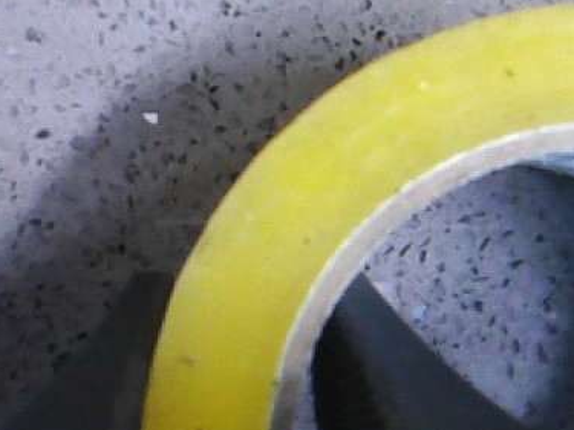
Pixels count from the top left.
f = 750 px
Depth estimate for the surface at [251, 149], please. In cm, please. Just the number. 14.8
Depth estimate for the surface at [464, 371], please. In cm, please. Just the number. 14.9
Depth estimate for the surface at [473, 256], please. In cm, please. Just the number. 14.8
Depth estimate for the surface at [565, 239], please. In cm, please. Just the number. 14.8
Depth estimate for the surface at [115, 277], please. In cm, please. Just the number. 14.8
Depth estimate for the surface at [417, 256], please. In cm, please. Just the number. 14.8
